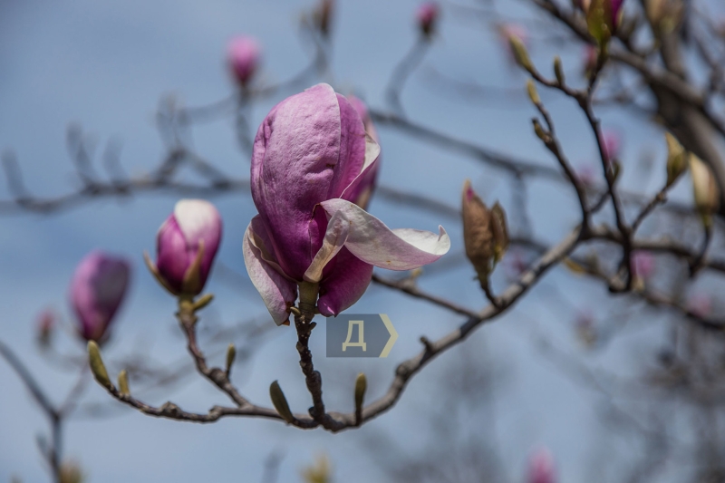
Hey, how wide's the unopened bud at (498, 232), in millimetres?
7 millimetres
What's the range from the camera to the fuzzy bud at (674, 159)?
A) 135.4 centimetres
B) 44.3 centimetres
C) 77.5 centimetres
B)
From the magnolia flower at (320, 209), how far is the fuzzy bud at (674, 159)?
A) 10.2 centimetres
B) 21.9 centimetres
B)
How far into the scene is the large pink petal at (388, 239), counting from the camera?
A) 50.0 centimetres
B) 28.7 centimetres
B)
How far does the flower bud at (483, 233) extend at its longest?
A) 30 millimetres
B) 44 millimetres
B)
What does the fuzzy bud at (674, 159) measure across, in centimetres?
0.9 centimetres
